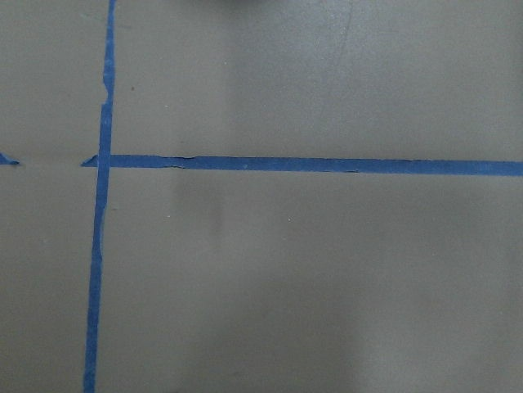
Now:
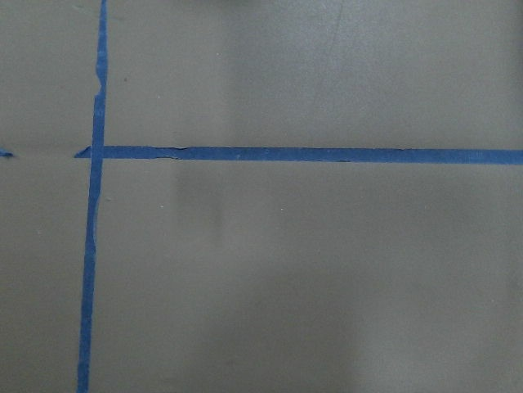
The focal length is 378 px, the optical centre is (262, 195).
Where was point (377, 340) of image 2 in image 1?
[384, 352]
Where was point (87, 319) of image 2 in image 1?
[93, 329]
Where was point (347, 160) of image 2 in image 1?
[355, 171]
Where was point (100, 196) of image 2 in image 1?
[106, 205]
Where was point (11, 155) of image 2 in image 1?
[18, 164]
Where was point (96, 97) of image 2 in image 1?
[103, 106]
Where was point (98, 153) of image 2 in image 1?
[105, 162]
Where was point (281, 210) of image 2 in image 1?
[288, 220]
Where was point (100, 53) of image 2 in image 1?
[107, 62]
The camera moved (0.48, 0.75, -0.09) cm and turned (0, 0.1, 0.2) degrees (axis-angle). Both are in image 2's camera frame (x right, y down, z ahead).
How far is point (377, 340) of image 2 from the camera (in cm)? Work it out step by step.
Same point in image 1: (384, 352)
Lens distortion: small
Without the rotation = (384, 352) rotated by (0, -0.1, -0.2) degrees = (384, 351)
Shift in y = 351 - 340 = 11 px
Pixels from centre = 351 - 195 = 156 px
Depth = (focal length * move down - pixels from centre * move ahead) / shift = (378 * 0.75 - 156 * (-0.09)) / 11 = (283.5 - (-14.04)) / 11 = 297.54 / 11 = 27.0 cm
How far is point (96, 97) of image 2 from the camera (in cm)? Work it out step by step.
Same point in image 1: (103, 106)
Lens distortion: small
Without the rotation = (103, 106) rotated by (0, -0.1, -0.2) degrees = (102, 106)
Shift in y = 106 - 97 = 9 px, too small to triangulate
Estimated depth ≈ 30.1 cm
